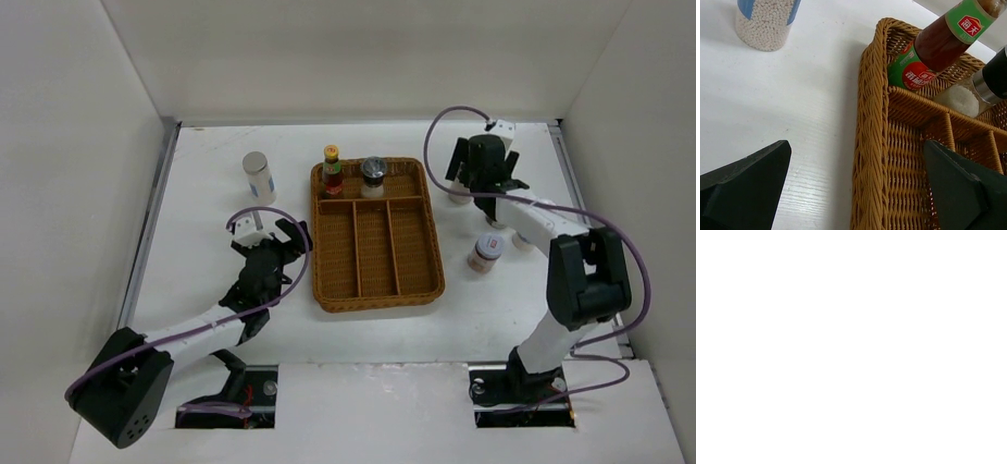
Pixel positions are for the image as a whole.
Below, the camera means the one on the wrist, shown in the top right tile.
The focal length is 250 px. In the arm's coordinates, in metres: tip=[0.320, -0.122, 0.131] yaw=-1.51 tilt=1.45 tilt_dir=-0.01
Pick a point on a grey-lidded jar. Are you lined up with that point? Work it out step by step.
Grey-lidded jar: at (997, 77)
Spot straight below the gripper: (797, 191)
Gap right in the picture ~ 0.185 m
Gap up in the picture ~ 0.128 m
Picture right, in the arm's axes = (cos(yaw), sin(yaw)) = (cos(-1.51), sin(-1.51)) = (0.061, -0.998)
Picture up, in the arm's axes = (-sin(yaw), cos(yaw)) = (0.998, 0.061)
Move = gap right * picture right + gap up * picture up = 0.185 * (0.061, -0.998) + 0.128 * (0.998, 0.061) = (0.139, -0.177) m
Target = tip + move = (0.320, -0.122) + (0.139, -0.177) = (0.459, -0.299) m
Distance to move = sqrt(0.139**2 + (-0.177)**2) = 0.225 m
Lined up (within 0.02 m)? 0.225 >= 0.02, so no
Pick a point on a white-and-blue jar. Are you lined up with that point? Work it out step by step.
White-and-blue jar: at (771, 2)
Spot straight below the gripper: (797, 191)
Gap right in the picture ~ -0.070 m
Gap up in the picture ~ 0.150 m
Picture right, in the arm's axes = (cos(yaw), sin(yaw)) = (cos(-1.51), sin(-1.51)) = (0.061, -0.998)
Picture up, in the arm's axes = (-sin(yaw), cos(yaw)) = (0.998, 0.061)
Move = gap right * picture right + gap up * picture up = -0.070 * (0.061, -0.998) + 0.150 * (0.998, 0.061) = (0.145, 0.079) m
Target = tip + move = (0.320, -0.122) + (0.145, 0.079) = (0.465, -0.043) m
Distance to move = sqrt(0.145**2 + 0.079**2) = 0.165 m
Lined up (within 0.02 m)? 0.165 >= 0.02, so no
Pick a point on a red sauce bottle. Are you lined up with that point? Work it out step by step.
Red sauce bottle: at (944, 33)
Spot straight below the gripper: (797, 191)
Gap right in the picture ~ 0.092 m
Gap up in the picture ~ 0.141 m
Picture right, in the arm's axes = (cos(yaw), sin(yaw)) = (cos(-1.51), sin(-1.51)) = (0.061, -0.998)
Picture up, in the arm's axes = (-sin(yaw), cos(yaw)) = (0.998, 0.061)
Move = gap right * picture right + gap up * picture up = 0.092 * (0.061, -0.998) + 0.141 * (0.998, 0.061) = (0.146, -0.083) m
Target = tip + move = (0.320, -0.122) + (0.146, -0.083) = (0.466, -0.205) m
Distance to move = sqrt(0.146**2 + (-0.083)**2) = 0.168 m
Lined up (within 0.02 m)? 0.168 >= 0.02, so no
